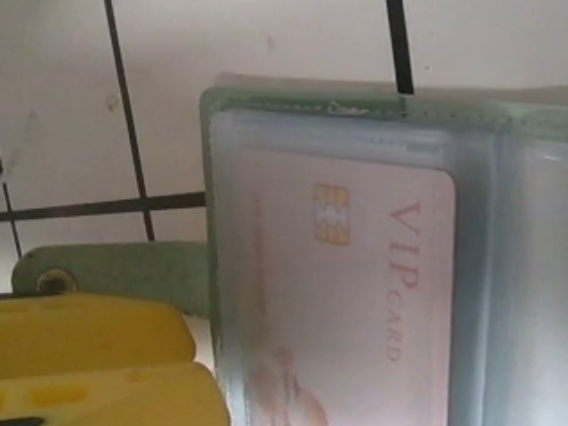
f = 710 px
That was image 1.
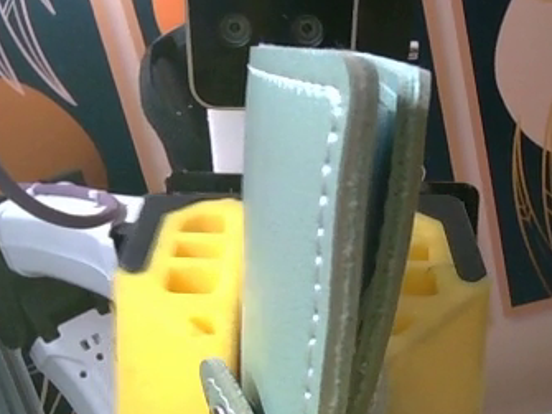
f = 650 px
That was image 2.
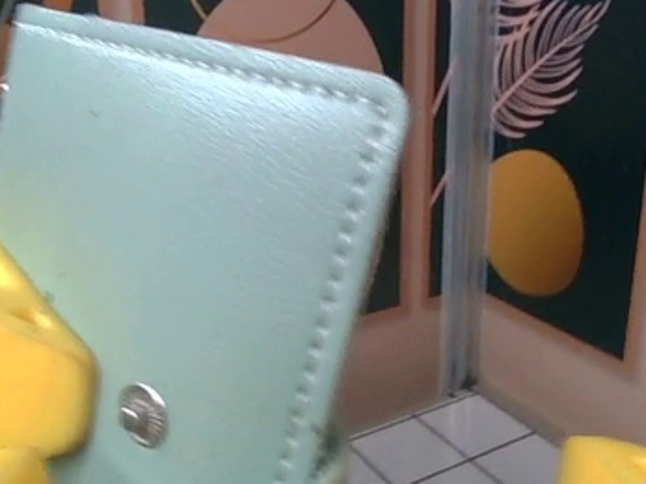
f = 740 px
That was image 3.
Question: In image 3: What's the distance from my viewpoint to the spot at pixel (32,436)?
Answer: 4.2 in

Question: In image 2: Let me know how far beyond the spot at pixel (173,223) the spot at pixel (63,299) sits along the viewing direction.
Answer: 14.2 in

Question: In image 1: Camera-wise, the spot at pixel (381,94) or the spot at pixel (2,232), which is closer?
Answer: The spot at pixel (381,94)

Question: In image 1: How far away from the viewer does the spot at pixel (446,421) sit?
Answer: 4.9 in

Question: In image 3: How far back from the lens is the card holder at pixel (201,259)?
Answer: 3.8 in

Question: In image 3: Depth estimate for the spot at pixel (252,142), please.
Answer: 3.6 in

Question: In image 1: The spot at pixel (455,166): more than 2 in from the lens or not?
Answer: Yes

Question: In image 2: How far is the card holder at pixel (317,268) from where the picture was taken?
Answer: 2.6 in

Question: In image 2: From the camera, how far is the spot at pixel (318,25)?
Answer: 6.9 in

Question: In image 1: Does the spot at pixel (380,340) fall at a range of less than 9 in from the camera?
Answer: Yes

